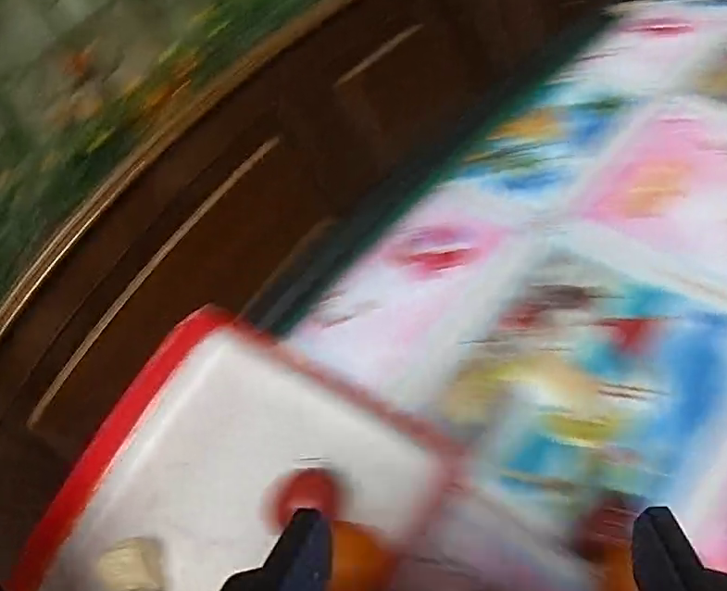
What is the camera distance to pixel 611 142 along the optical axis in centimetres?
32.0

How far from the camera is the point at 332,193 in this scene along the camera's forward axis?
45.00 inches

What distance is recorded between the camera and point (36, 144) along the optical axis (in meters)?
0.817

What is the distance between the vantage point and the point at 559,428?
0.224m

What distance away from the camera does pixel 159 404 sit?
324 mm

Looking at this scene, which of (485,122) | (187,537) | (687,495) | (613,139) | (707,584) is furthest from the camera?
(485,122)

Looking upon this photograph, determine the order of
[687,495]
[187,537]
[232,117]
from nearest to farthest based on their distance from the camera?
[687,495] < [187,537] < [232,117]

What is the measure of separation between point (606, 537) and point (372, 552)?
8.8 centimetres

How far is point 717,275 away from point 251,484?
0.823 ft

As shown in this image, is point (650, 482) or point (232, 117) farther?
point (232, 117)

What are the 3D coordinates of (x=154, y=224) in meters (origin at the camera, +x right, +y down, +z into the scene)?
(-0.355, -0.125, 0.912)

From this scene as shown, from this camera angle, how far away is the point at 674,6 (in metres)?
0.400

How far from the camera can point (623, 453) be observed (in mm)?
202

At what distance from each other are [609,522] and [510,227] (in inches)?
6.86

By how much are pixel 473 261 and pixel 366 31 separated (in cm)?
92.7

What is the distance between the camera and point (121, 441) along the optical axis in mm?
311

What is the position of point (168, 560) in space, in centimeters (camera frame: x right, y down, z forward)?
(-10.8, 13.1, 26.2)

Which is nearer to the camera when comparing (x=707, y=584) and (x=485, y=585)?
(x=707, y=584)

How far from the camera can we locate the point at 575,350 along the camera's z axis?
0.244 meters

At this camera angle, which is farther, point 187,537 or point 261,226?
point 261,226

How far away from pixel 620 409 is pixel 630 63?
0.283 m

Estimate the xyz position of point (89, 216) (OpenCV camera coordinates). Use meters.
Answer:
(-0.438, -0.135, 0.827)

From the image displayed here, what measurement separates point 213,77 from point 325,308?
2.503 ft
